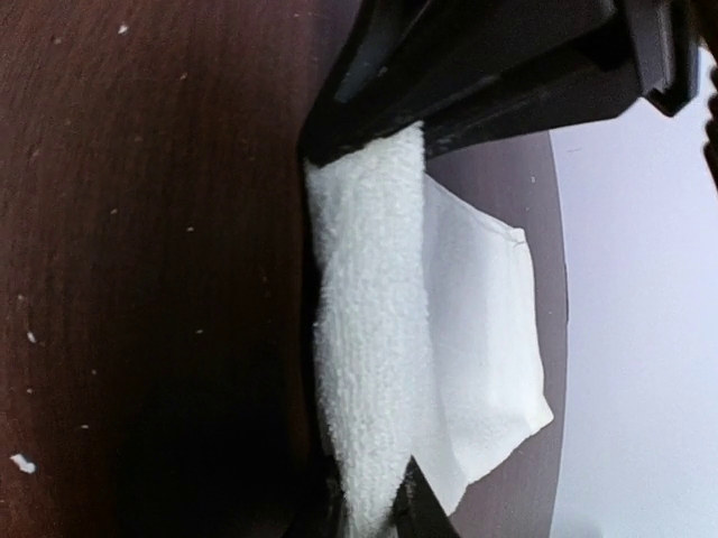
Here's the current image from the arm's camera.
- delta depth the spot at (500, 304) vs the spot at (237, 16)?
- around 11.1 centimetres
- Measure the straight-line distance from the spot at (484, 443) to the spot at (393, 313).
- around 13.9 centimetres
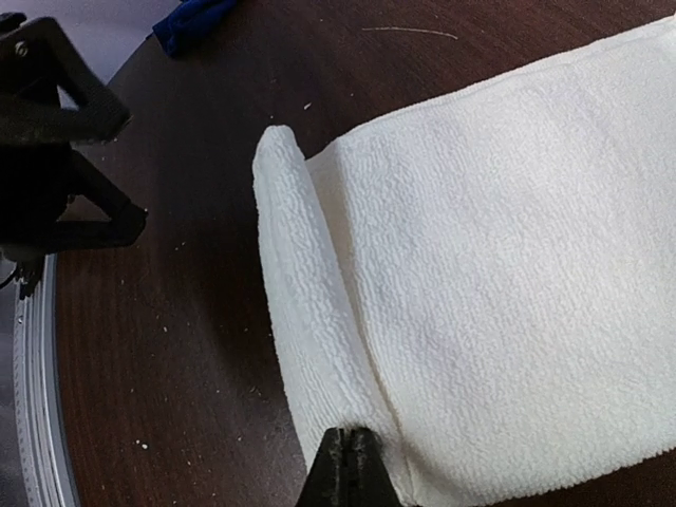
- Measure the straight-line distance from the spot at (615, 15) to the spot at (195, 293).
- around 23.2 centimetres
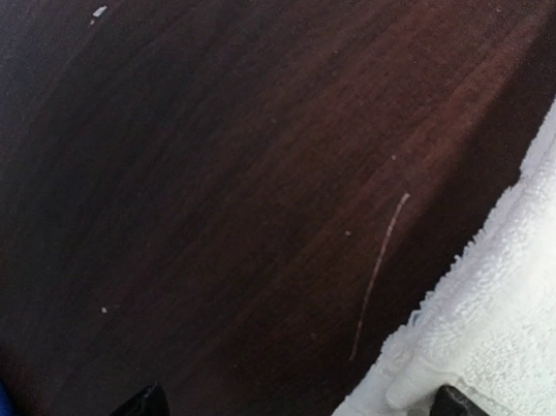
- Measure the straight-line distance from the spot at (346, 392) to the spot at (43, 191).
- around 15.7 centimetres
